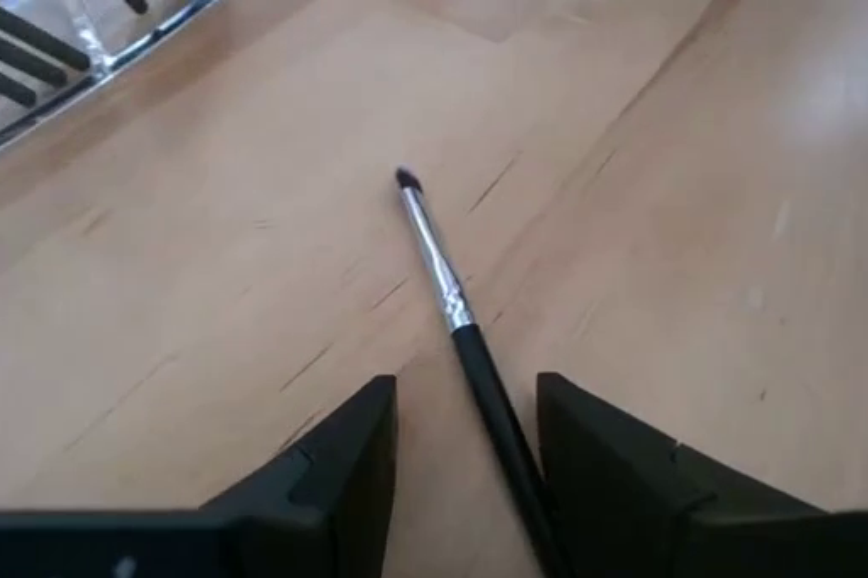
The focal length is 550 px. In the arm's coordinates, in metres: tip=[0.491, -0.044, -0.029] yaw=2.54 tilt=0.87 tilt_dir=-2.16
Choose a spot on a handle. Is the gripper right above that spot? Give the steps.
Handle: at (502, 433)
Going straight down, the gripper lands at: (470, 405)
Offset right in the picture ≈ 0.005 m
Offset up in the picture ≈ -0.006 m
Picture right, in the arm's axes = (cos(yaw), sin(yaw)) = (cos(2.54), sin(2.54)) = (-0.824, 0.566)
Picture up, in the arm's axes = (-sin(yaw), cos(yaw)) = (-0.566, -0.824)
Move = offset right × picture right + offset up × picture up = 0.005 × (-0.824, 0.566) + (-0.006) × (-0.566, -0.824) = (-0.001, 0.008) m
New position = tip + move = (0.491, -0.044) + (-0.001, 0.008) = (0.490, -0.036) m
Length of the move = √((-0.001)² + 0.008²) = 0.008 m
Lined up (within 0.02 m)? 0.008 < 0.02, so yes
